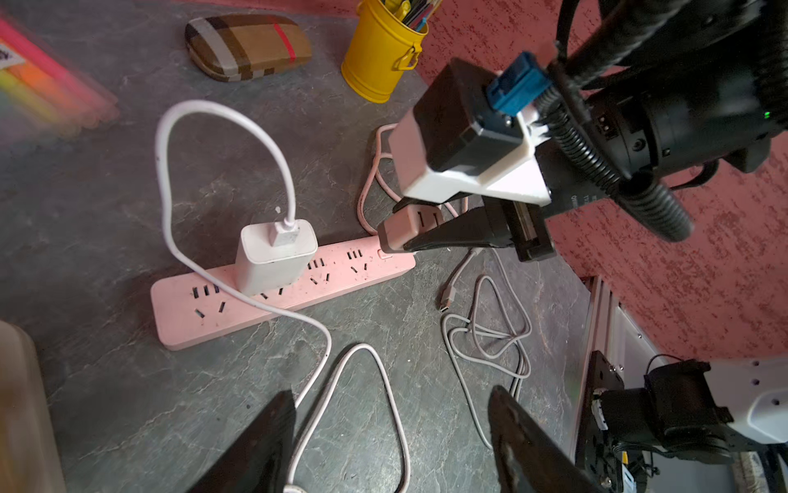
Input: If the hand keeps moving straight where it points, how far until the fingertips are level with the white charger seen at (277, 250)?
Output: 0.094 m
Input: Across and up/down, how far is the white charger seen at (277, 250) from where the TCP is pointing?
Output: left: 0.072 m, up: 0.005 m
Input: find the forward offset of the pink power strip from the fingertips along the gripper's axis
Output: 0.087 m
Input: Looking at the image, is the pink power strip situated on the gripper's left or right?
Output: left
